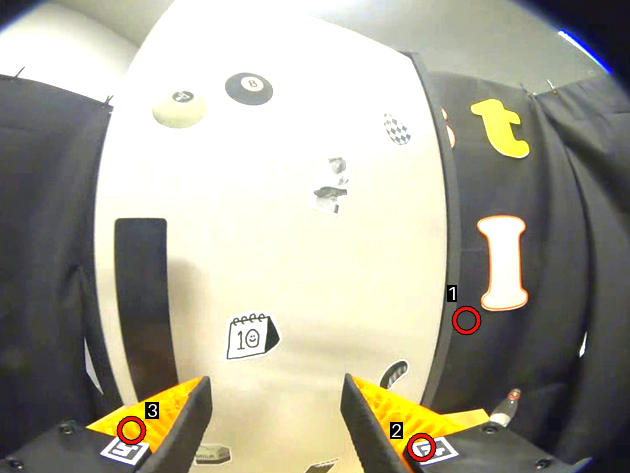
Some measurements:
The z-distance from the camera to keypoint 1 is 65.2 cm.
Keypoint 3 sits 6.6 cm from the camera.
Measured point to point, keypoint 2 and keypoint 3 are 11.4 cm apart.
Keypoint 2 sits 6.4 cm from the camera.
